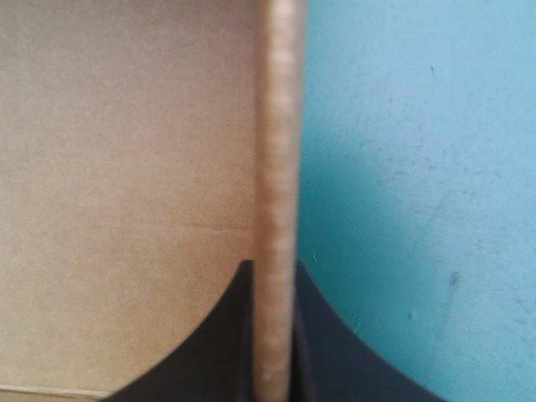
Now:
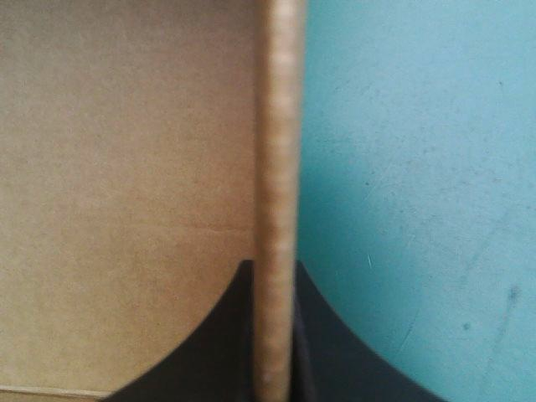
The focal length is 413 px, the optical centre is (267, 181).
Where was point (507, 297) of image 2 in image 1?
[449, 283]
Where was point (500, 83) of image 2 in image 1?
[430, 72]
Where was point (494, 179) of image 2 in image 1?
[429, 167]
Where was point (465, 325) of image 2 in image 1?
[409, 314]
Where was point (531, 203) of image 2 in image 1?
[466, 189]
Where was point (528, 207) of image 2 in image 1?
[463, 192]
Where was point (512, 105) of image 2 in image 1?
[442, 92]
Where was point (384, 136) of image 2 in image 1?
[323, 133]
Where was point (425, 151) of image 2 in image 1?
[361, 144]
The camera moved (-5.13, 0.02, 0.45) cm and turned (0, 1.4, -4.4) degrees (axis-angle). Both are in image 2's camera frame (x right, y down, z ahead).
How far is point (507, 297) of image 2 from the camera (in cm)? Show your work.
In image 1: (449, 283)
Lens distortion: small
Corrected for the turn = (449, 283) rotated by (0, -1.4, 4.4) degrees = (429, 295)
Shift in x = 429 - 507 = -78 px
Pixels from centre = 429 - 267 = 162 px
Depth = (focal length · move right - pixels from centre · move ahead) / shift = (413 · (-5.13) - 162 · 0.45) / (-78) = (-2118.69 - 72.9) / (-78) = -2191.59 / (-78) = 28.1 cm
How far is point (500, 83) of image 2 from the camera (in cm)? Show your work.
In image 1: (430, 72)
Lens distortion: small
Corrected for the turn = (430, 72) rotated by (0, -1.4, 4.4) degrees = (426, 85)
Shift in x = 426 - 500 = -74 px
Pixels from centre = 426 - 267 = 159 px
Depth = (focal length · move right - pixels from centre · move ahead) / shift = (413 · (-5.13) - 159 · 0.45) / (-74) = (-2118.69 - 71.55) / (-74) = -2190.24 / (-74) = 29.6 cm
